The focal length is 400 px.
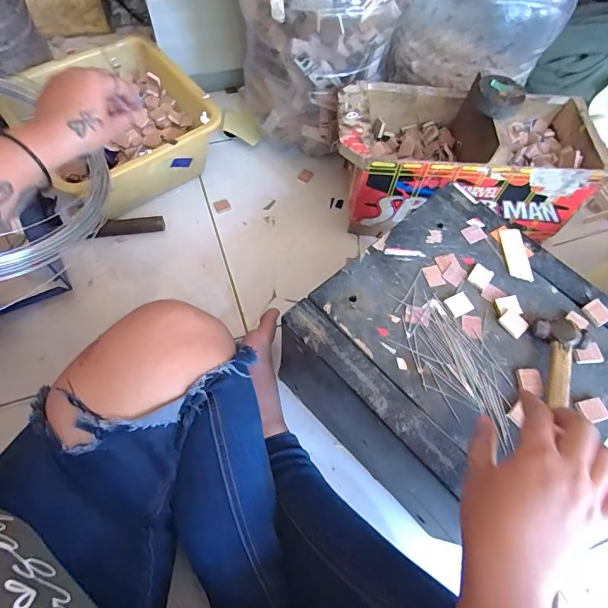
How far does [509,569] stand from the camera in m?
0.234

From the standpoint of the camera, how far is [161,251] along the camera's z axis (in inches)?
25.76

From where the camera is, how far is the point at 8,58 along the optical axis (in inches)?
24.58

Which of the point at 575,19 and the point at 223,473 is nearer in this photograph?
the point at 223,473

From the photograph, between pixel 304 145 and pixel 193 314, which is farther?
pixel 304 145

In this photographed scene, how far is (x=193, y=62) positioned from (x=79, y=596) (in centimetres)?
81.0

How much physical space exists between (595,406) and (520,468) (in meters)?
0.167

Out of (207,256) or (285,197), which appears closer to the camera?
(207,256)

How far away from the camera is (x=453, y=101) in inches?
25.00

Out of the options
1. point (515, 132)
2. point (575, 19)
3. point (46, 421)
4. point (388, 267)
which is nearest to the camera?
point (46, 421)

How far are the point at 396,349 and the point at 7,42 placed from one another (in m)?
0.740

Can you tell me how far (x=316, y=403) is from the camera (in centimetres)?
49.7

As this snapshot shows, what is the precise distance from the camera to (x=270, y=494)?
405mm

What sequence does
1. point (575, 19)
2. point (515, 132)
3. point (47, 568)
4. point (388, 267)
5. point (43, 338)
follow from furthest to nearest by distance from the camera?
point (575, 19) > point (515, 132) > point (43, 338) > point (388, 267) > point (47, 568)

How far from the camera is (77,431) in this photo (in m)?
0.340

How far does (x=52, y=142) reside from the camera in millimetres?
380

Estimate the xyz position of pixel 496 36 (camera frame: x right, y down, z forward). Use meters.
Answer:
(0.271, -0.377, 0.566)

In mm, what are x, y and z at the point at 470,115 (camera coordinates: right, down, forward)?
(255, -289, 614)

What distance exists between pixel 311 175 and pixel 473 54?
1.018ft

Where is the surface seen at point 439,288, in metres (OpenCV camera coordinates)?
(0.139, -0.016, 0.413)

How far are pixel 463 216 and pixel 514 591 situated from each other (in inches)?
13.97

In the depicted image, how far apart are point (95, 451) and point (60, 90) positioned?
33.8cm

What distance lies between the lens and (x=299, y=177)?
2.428 ft
